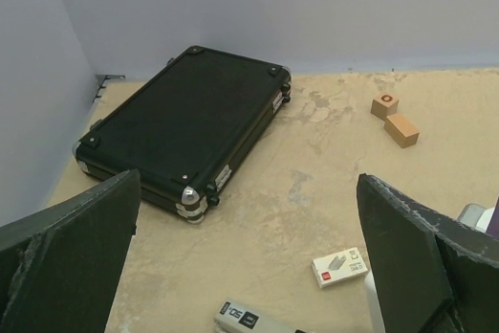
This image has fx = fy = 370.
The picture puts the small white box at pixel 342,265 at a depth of 41.0 centimetres.
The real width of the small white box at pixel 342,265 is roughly 2.9 centimetres.
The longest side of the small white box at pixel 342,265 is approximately 5.6 centimetres.
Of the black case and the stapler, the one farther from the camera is the black case.
